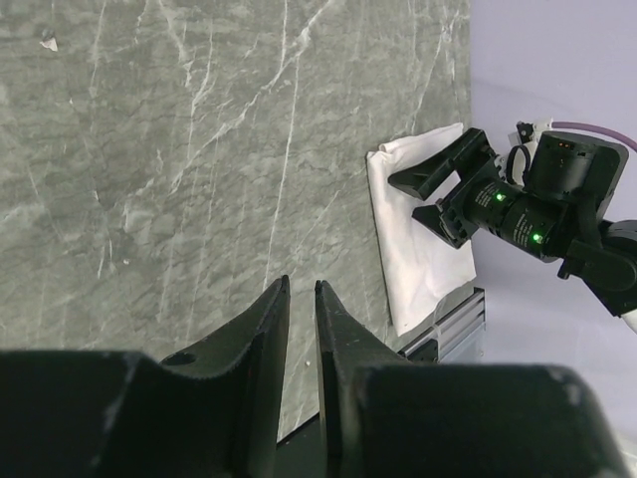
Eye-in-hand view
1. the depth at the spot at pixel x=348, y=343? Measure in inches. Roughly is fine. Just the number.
3
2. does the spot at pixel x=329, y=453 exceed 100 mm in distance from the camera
No
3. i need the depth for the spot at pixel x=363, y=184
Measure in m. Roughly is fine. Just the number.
0.49
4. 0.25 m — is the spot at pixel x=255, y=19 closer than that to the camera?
No
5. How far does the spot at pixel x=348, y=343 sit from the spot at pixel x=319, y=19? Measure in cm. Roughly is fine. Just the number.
42
